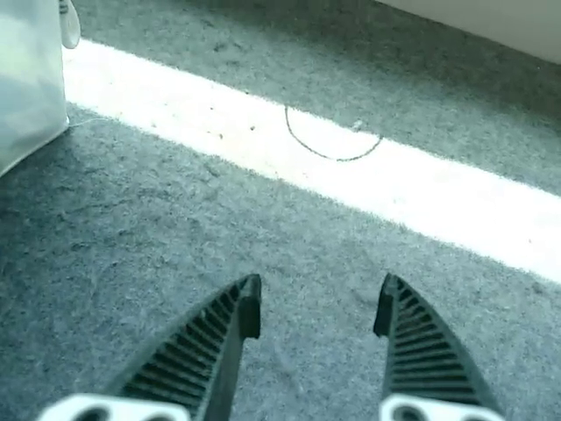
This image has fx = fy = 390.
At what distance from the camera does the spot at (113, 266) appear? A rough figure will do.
27 centimeters.

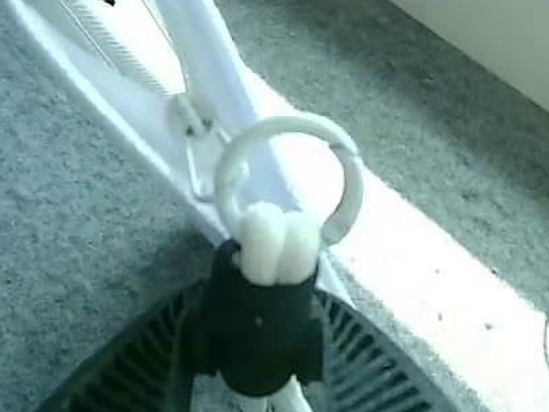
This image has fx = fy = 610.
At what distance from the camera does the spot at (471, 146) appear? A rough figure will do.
41 centimeters.

